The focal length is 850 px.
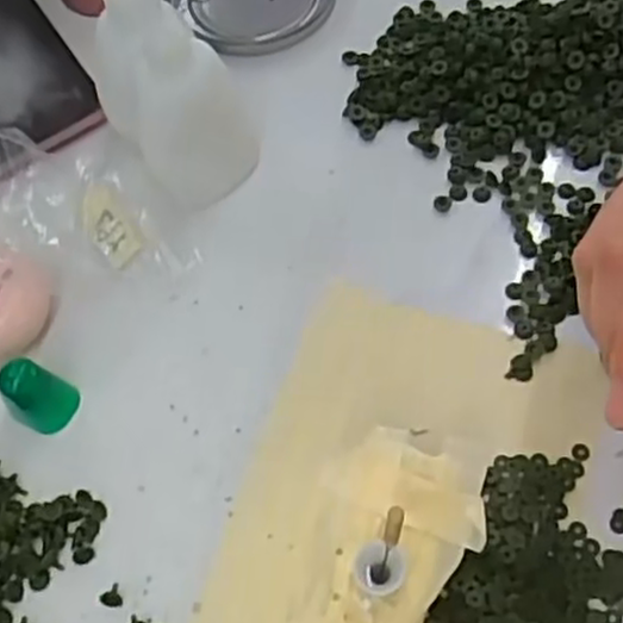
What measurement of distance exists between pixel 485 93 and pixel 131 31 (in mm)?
144

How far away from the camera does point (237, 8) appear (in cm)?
39.5

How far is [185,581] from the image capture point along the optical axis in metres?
0.282

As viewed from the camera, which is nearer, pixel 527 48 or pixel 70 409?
pixel 70 409

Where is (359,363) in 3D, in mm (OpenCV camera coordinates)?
(17, 19, 310)

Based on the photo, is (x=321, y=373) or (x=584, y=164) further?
(x=584, y=164)

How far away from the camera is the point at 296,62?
37.6 cm

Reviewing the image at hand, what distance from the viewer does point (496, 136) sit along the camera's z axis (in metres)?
0.343

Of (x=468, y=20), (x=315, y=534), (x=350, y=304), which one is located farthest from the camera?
(x=468, y=20)

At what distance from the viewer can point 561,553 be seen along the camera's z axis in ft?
0.901

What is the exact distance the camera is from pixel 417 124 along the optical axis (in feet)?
1.166

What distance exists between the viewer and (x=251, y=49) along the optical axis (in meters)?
0.379

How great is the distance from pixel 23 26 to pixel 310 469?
0.246 metres

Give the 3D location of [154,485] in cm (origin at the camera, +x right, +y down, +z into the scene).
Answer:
(-5.5, 6.1, 29.8)

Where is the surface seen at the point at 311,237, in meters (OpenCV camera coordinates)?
(0.000, -0.029, 0.335)

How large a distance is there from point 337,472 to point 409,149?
0.151 m

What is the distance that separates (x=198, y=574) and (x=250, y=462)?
41 millimetres

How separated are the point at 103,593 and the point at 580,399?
0.175 metres

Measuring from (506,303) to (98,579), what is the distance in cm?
17.4

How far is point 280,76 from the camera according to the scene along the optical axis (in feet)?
1.225

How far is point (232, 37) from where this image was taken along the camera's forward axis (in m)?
0.383

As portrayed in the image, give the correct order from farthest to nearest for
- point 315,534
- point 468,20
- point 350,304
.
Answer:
1. point 468,20
2. point 350,304
3. point 315,534
